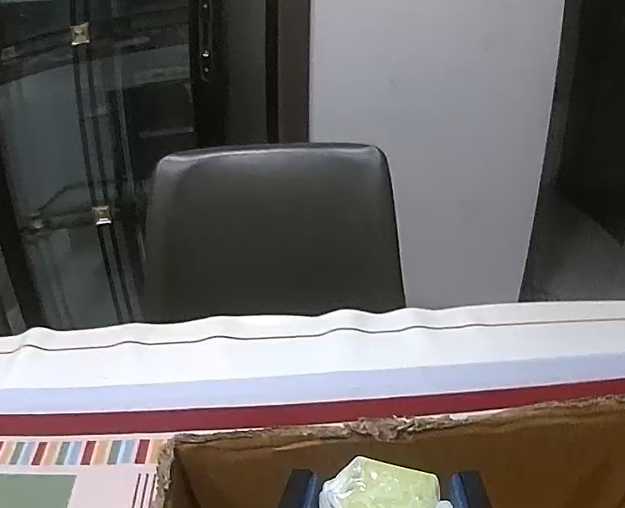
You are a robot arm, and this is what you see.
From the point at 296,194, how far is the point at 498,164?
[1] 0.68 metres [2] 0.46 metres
1
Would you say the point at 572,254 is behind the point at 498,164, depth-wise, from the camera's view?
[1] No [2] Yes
2
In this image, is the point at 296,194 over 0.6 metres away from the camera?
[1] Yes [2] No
1
